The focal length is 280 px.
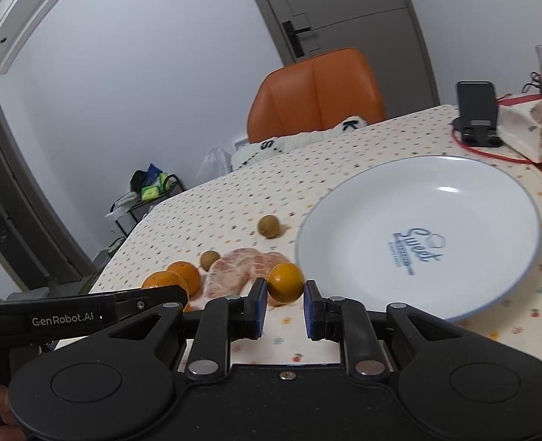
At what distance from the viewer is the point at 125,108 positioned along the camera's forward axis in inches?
69.74

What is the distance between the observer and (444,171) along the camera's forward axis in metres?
0.249

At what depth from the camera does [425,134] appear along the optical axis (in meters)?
0.398

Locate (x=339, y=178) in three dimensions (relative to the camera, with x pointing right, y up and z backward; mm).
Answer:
(96, 59, -390)

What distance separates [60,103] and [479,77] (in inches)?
112.92

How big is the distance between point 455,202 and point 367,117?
1.688 feet

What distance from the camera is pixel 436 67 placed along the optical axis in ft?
4.278

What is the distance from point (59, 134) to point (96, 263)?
136.5cm

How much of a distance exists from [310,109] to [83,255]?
8.792ft

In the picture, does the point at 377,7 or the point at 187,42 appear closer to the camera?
the point at 377,7

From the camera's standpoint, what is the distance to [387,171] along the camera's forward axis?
286 millimetres

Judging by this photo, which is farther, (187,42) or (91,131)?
(91,131)

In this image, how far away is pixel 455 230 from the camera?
0.702 feet

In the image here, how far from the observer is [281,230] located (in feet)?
1.130

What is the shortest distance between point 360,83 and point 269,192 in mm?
455

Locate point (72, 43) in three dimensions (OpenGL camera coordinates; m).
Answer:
(-1.570, 1.348, -1.473)

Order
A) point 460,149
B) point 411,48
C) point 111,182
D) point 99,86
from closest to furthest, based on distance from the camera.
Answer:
point 460,149, point 411,48, point 99,86, point 111,182

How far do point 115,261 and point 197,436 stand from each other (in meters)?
0.550

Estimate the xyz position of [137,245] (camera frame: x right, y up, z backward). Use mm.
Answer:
(-261, -49, -511)

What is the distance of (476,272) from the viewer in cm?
17.0

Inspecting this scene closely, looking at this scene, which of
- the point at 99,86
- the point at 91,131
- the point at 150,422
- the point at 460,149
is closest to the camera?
the point at 150,422

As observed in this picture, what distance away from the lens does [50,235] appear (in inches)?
90.13

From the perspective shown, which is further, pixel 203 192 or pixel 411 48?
pixel 411 48
